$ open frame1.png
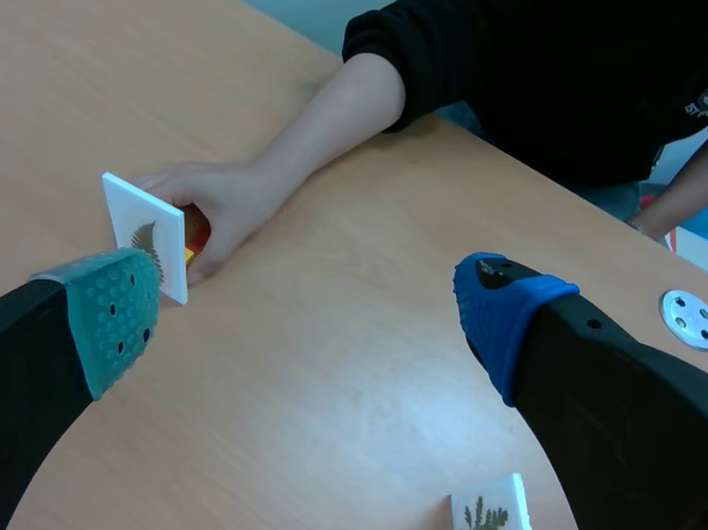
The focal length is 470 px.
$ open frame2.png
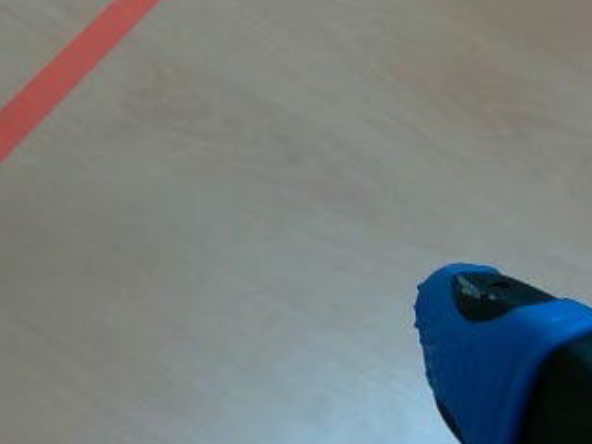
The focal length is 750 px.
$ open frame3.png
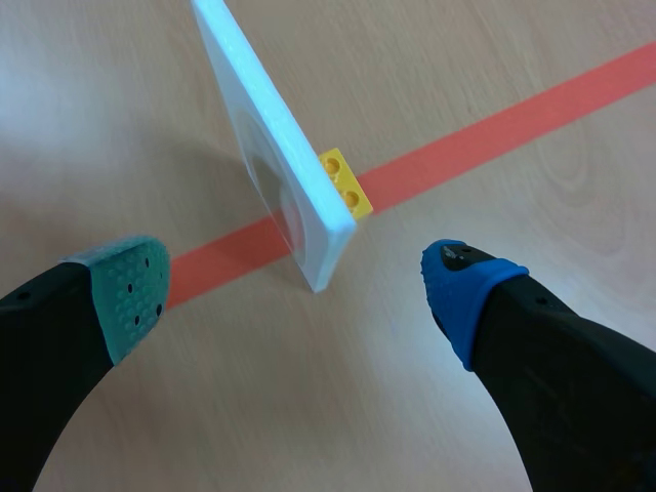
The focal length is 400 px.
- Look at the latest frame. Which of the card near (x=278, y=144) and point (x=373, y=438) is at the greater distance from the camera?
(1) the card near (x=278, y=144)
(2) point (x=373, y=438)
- (2) point (x=373, y=438)
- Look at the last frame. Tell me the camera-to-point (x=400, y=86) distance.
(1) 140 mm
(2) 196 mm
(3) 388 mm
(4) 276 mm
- (2) 196 mm
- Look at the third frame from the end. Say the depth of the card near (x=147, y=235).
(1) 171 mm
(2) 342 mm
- (2) 342 mm
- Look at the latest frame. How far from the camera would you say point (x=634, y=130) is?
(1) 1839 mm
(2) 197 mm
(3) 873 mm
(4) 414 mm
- (2) 197 mm
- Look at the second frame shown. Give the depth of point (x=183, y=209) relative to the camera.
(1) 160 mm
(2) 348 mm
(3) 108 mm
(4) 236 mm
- (2) 348 mm
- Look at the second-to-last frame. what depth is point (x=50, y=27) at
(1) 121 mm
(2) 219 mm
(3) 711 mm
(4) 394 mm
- (4) 394 mm
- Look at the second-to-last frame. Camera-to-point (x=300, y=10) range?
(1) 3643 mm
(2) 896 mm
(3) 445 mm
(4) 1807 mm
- (3) 445 mm
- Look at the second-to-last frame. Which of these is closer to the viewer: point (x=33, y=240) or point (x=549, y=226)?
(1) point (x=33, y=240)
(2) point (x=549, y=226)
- (1) point (x=33, y=240)
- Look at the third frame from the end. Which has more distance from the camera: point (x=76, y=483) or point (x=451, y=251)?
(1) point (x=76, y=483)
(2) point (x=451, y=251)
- (2) point (x=451, y=251)
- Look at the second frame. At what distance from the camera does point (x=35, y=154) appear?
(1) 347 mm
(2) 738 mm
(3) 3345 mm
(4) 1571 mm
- (1) 347 mm
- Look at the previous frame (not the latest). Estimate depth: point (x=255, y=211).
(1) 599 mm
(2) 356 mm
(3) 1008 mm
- (2) 356 mm
